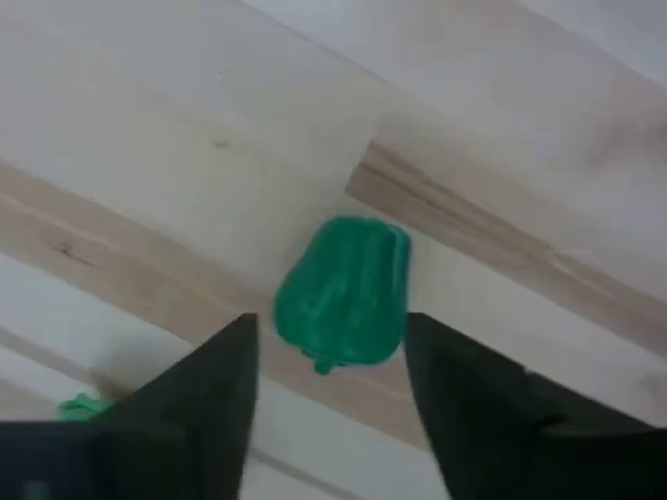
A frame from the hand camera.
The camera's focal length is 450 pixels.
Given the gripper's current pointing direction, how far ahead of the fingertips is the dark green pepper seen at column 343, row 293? 1.4 in
